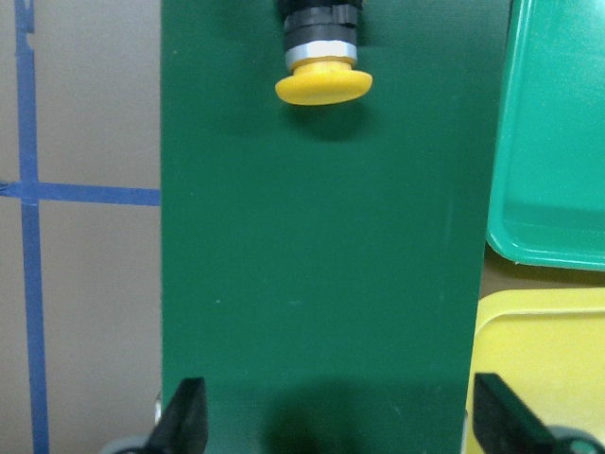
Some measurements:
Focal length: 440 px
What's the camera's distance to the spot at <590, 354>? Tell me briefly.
Close to 29.5 cm.
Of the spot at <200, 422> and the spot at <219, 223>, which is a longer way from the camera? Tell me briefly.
The spot at <219, 223>.
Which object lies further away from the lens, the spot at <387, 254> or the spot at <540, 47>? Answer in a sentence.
The more distant is the spot at <540, 47>.
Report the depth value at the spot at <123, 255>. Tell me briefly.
Roughly 26.5 cm from the viewpoint.
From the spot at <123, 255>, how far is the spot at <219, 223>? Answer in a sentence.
That's roughly 10.1 cm.
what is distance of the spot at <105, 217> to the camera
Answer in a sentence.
That's 26.1 cm.
